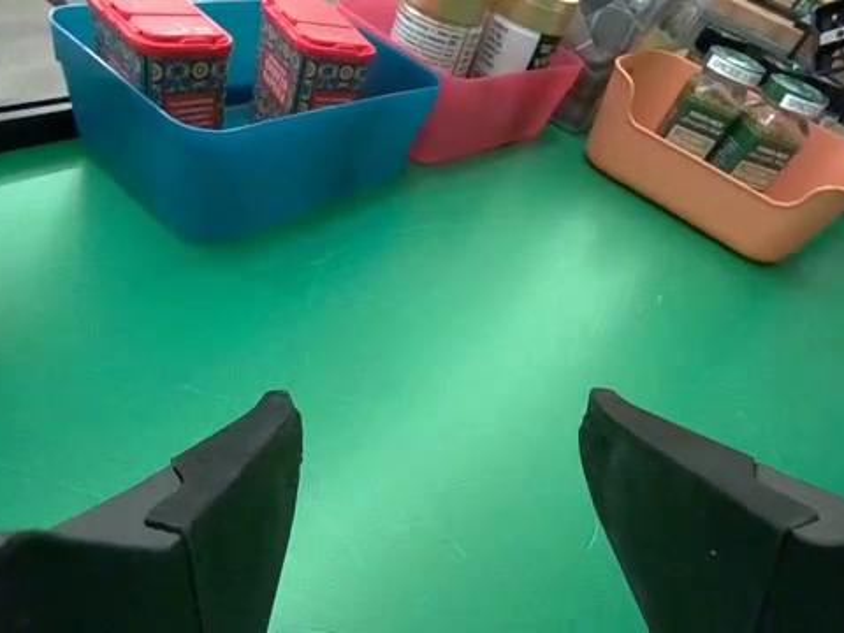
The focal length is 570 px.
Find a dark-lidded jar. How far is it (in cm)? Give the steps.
Position in the image: (700, 116)
Endpoints: (687, 85), (736, 116)
Apparent size = √((736 − 687)² + (116 − 85)²) = 58 px
Actual size ≈ 4.6 cm
Distance = focal length × actual size ÷ apparent size = 570 × 4.6 ÷ 58 = 45.2 cm
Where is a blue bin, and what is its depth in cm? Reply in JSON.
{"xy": [227, 181], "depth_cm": 26.9}
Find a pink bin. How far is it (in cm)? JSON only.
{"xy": [493, 111], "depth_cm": 41.8}
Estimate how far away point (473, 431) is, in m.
0.248
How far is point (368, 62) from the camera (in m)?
0.318
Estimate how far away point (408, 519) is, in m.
0.213
